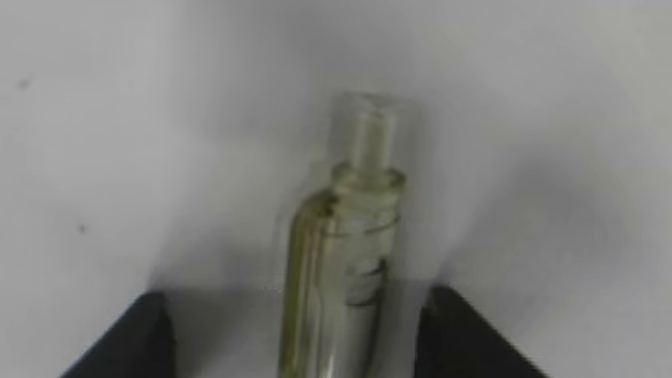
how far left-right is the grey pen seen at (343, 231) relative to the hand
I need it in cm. Approximately 0.7 centimetres to the right.
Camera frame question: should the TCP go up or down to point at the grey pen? Camera frame says up.
